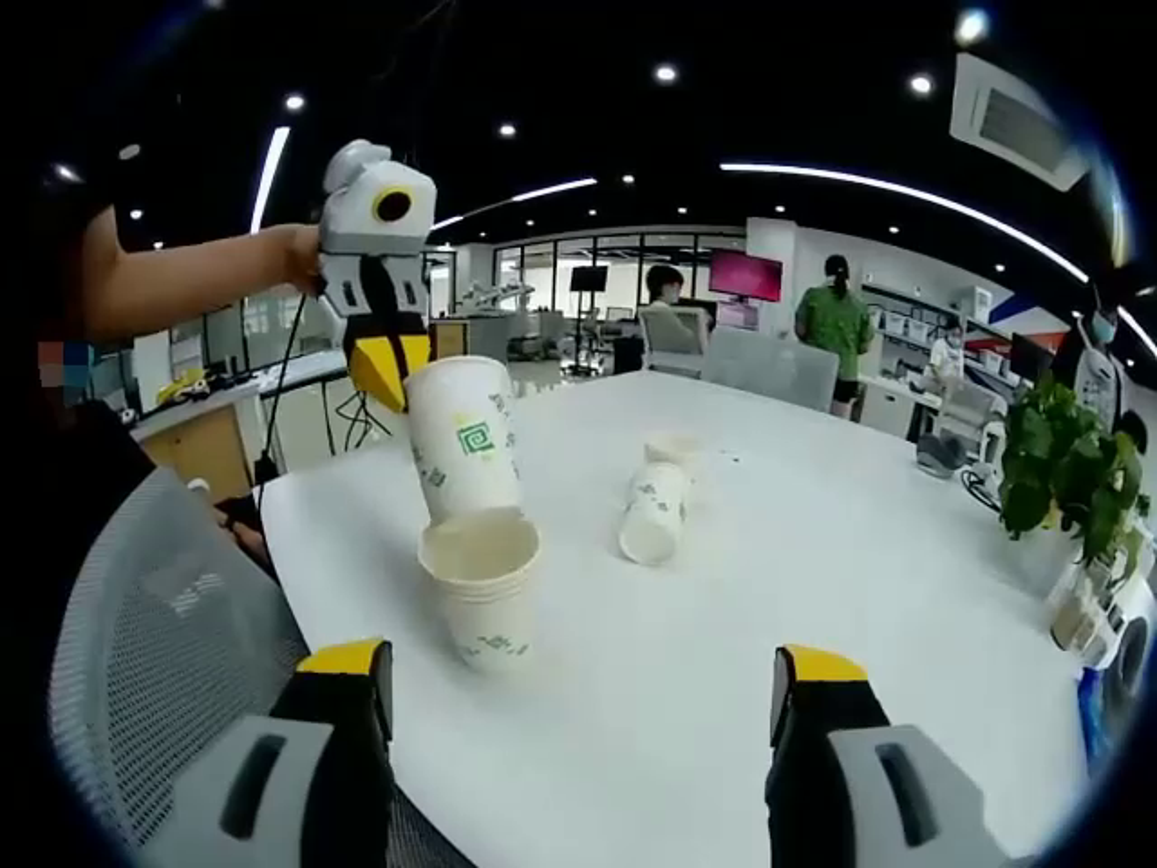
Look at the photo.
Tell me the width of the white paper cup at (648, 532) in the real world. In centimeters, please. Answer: 5.4
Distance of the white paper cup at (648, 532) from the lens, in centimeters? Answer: 33.6
